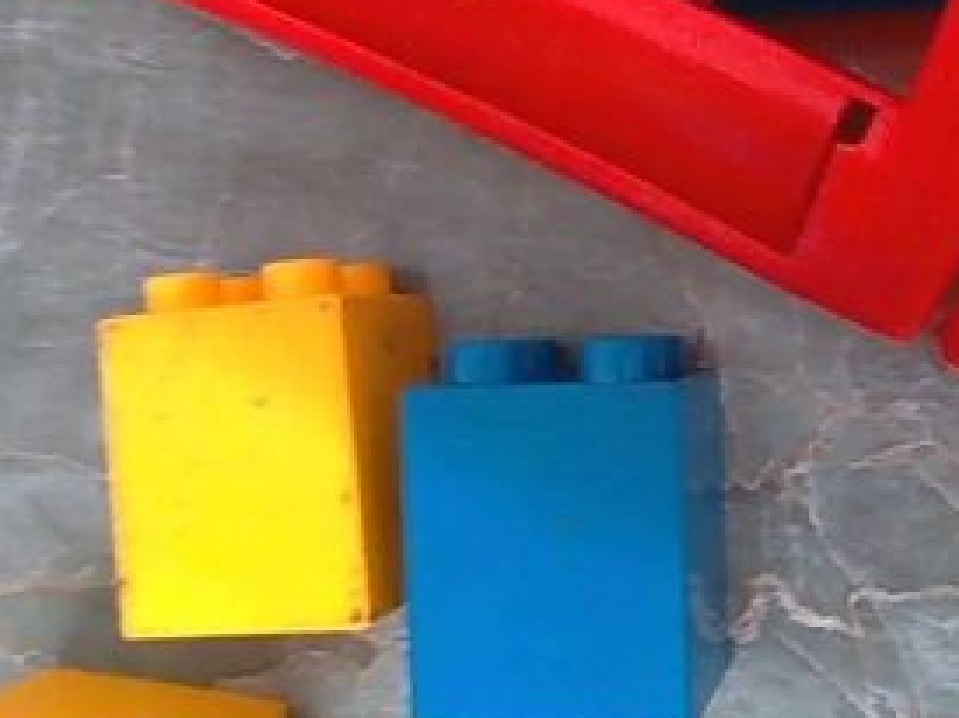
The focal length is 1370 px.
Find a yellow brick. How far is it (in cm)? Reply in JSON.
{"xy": [253, 460], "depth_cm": 15.8}
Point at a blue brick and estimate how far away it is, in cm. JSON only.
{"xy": [565, 548], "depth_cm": 14.9}
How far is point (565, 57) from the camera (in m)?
0.140
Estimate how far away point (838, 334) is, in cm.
17.2
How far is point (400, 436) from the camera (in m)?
0.155
